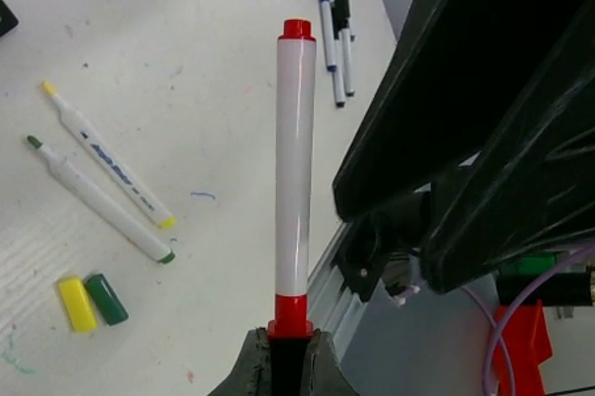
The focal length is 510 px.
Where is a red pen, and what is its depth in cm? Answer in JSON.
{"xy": [294, 165], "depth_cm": 13.1}
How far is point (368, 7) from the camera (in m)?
0.63
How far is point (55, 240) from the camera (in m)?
0.28
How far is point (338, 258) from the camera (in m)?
0.52
